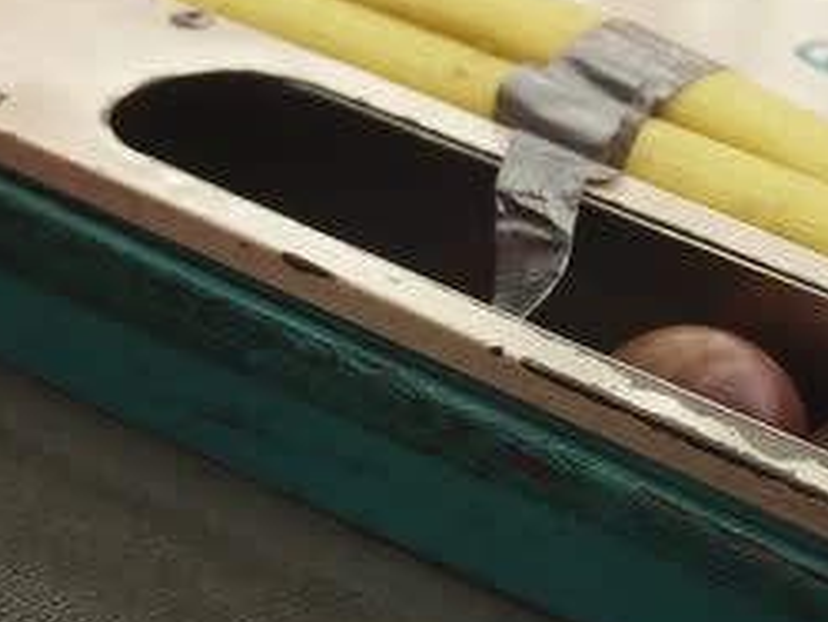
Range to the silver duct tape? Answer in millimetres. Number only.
1208

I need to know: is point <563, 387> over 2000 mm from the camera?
no

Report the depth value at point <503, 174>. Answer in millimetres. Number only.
1170

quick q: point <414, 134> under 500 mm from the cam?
no

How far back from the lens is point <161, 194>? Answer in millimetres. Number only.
1092

